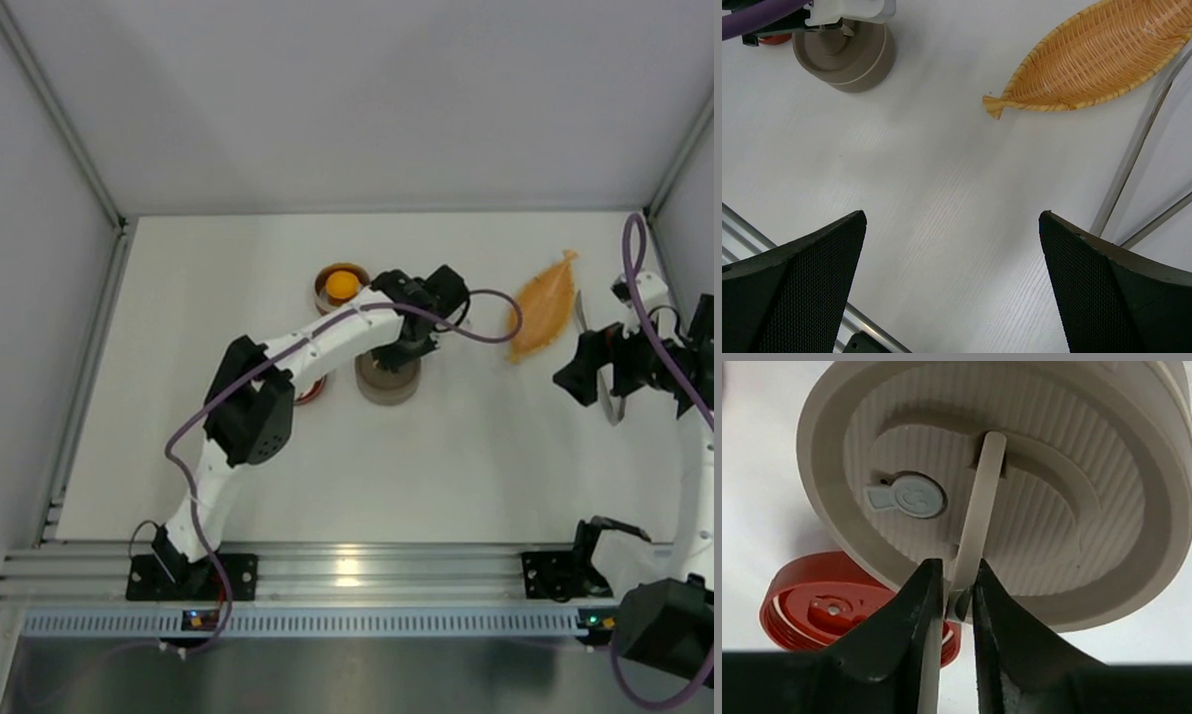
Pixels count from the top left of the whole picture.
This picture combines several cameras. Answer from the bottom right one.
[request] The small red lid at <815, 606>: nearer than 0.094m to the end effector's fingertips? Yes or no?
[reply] no
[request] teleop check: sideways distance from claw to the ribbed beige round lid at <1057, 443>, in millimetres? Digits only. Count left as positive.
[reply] -26
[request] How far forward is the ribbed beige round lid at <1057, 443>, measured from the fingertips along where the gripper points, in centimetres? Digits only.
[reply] 1.2
